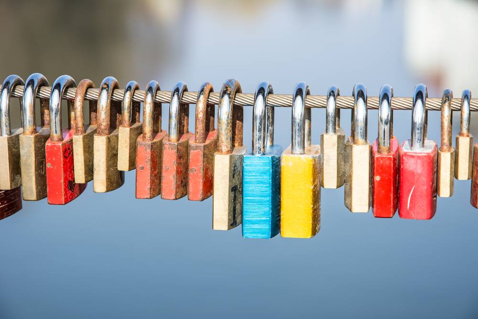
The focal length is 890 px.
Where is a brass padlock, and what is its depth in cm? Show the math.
Location: (228, 159)
Edge pixels: (226, 229), (231, 79)
Size in the image = sqrt((231 - 226)^2 + (229 - 79)^2) = 150 px
Actual size: about 7.0 cm
Depth = focal length * actual size / size in the image = 890 * 7.0 / 150 = 41.5 cm
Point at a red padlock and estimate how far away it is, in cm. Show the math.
Location: (418, 165)
Edge pixels: (416, 219), (420, 84)
Size in the image = sqrt((420 - 416)^2 + (219 - 84)^2) = 135 px
Actual size: about 6.1 cm
Depth = focal length * actual size / size in the image = 890 * 6.1 / 135 = 40.2 cm
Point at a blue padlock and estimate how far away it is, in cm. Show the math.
Location: (262, 173)
Edge pixels: (261, 237), (264, 81)
Size in the image = sqrt((264 - 261)^2 + (237 - 81)^2) = 156 px
Actual size: about 7.2 cm
Depth = focal length * actual size / size in the image = 890 * 7.2 / 156 = 41.1 cm
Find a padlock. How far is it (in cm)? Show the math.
Location: (300, 173)
Edge pixels: (299, 236), (300, 82)
Size in the image = sqrt((300 - 299)^2 + (236 - 82)^2) = 154 px
Actual size: about 7.1 cm
Depth = focal length * actual size / size in the image = 890 * 7.1 / 154 = 41.0 cm
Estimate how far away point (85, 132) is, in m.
0.437
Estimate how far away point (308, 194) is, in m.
0.404
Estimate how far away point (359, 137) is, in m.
0.406
